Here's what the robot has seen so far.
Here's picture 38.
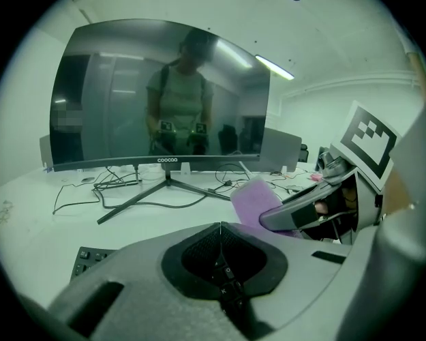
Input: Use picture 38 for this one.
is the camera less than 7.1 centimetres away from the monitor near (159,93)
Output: No
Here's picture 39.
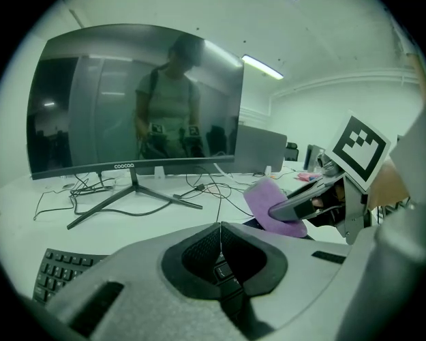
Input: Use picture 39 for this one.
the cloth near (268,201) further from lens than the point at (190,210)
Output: No
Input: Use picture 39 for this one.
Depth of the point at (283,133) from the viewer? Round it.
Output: 284 centimetres from the camera.
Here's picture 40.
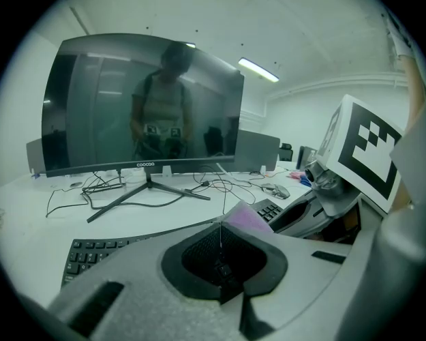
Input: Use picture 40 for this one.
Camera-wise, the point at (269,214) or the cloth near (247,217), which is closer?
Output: It's the cloth near (247,217).
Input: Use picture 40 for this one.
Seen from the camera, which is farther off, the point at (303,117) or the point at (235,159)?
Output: The point at (303,117) is the farther one.
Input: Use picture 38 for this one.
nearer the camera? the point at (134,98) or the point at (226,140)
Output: I'd say the point at (134,98).
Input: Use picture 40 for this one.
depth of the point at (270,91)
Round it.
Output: Approximately 285 centimetres.
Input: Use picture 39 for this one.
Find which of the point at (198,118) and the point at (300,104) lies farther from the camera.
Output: My answer is the point at (300,104).
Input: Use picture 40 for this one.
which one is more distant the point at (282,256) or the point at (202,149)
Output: The point at (202,149) is deeper.
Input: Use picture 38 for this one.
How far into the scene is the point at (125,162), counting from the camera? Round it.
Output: Looks like 18 centimetres.
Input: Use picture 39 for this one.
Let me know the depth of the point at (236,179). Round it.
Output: About 45 centimetres from the camera.
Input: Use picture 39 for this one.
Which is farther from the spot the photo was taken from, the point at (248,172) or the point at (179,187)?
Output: Probably the point at (248,172).
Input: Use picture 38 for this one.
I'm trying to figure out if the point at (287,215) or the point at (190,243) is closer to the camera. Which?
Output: The point at (190,243) is nearer the lens.
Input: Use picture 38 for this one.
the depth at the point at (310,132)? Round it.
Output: It's about 215 centimetres away.
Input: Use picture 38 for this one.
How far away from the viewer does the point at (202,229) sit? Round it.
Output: It's 9 centimetres away.
